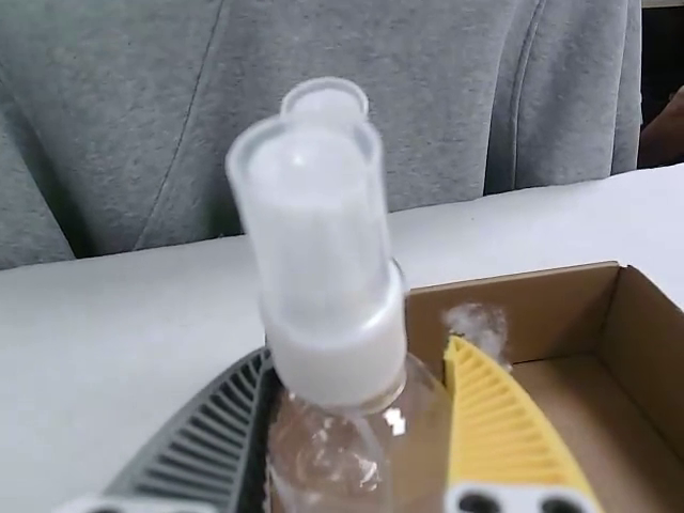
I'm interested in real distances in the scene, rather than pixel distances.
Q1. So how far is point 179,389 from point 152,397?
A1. about 1.3 centimetres

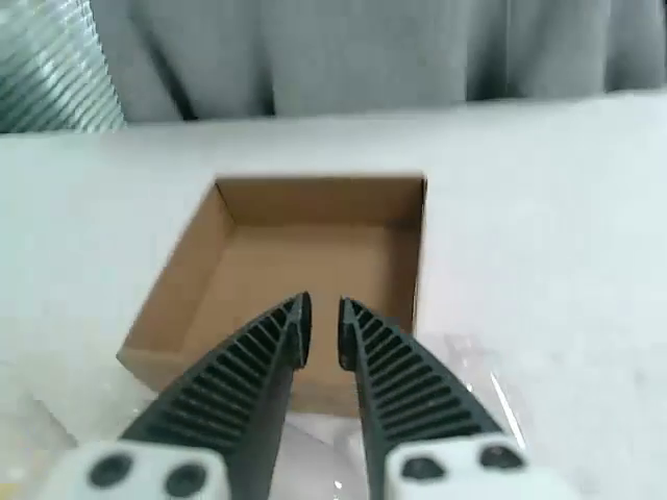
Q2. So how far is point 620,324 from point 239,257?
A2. about 28.5 centimetres

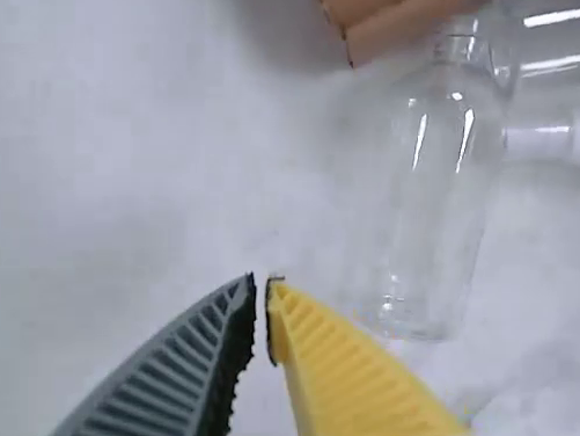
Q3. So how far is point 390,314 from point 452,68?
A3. about 10.7 centimetres

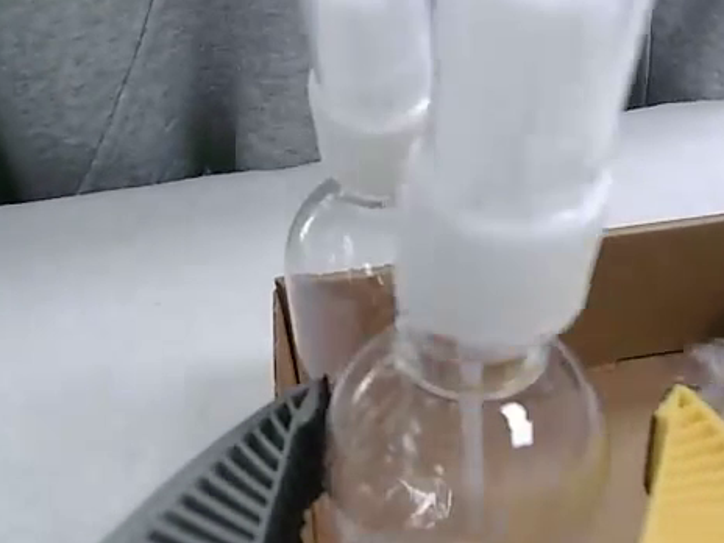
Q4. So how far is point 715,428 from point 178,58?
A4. about 31.1 centimetres

